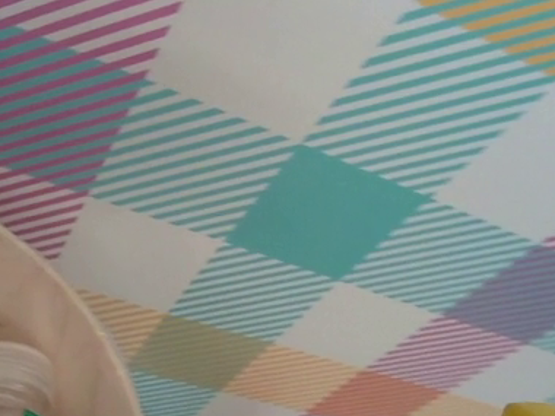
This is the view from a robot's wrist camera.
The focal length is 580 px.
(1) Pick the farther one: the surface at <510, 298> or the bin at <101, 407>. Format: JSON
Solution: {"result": "surface at <510, 298>"}
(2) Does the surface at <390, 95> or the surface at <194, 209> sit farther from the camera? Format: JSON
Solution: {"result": "surface at <194, 209>"}
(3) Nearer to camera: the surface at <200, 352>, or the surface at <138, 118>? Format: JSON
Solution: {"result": "surface at <138, 118>"}
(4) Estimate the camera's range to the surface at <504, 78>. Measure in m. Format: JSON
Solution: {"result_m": 0.286}
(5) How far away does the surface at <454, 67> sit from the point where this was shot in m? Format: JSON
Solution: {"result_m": 0.279}
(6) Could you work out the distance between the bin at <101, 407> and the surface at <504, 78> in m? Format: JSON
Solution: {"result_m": 0.233}
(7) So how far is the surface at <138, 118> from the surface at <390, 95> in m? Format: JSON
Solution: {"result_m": 0.125}
